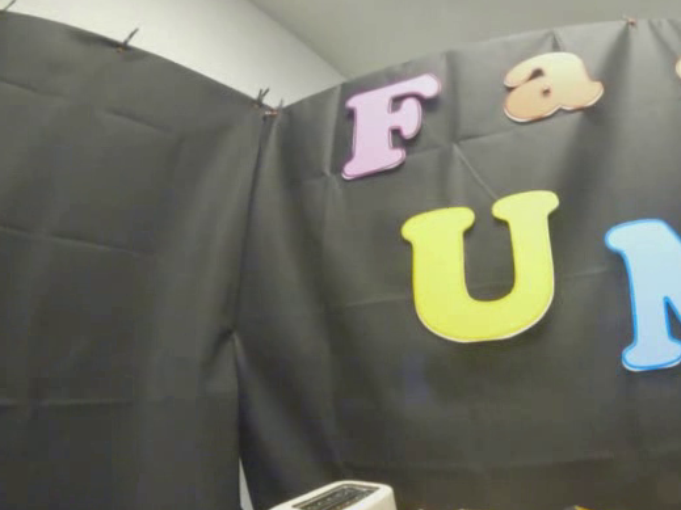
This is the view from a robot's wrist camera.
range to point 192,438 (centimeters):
90
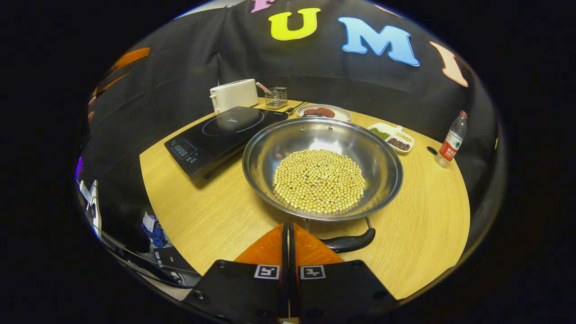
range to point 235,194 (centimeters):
25
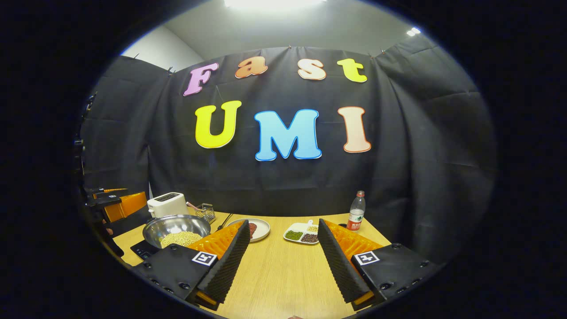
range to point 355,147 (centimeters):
72
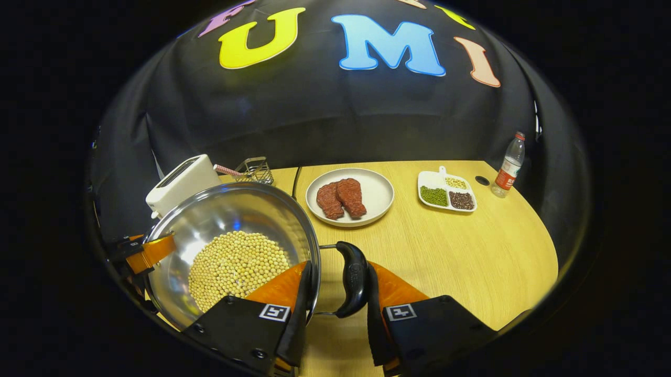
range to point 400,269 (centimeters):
24
